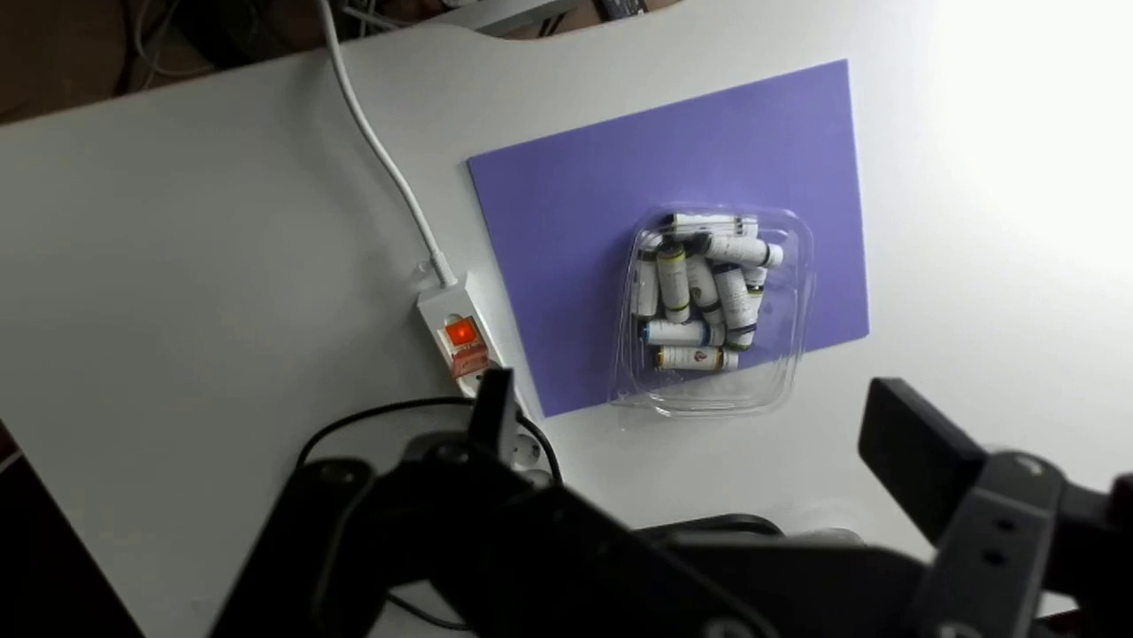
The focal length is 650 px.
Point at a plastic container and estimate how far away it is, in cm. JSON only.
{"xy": [682, 379], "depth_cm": 63.5}
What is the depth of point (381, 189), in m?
0.542
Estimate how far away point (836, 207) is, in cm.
58.5
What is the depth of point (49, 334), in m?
0.560
